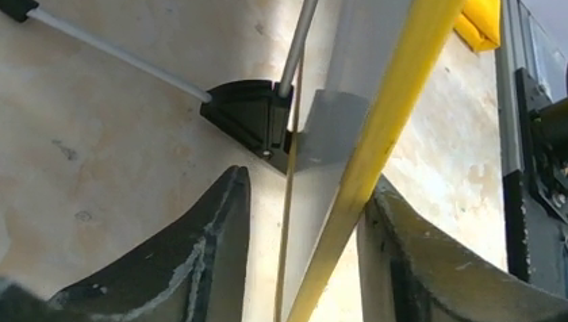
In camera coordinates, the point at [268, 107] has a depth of 26.5 centimeters.
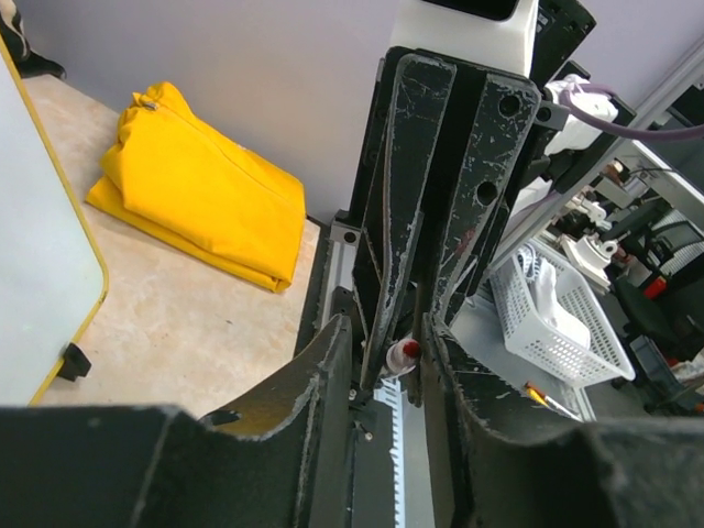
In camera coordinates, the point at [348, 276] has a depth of 75.1 centimeters.
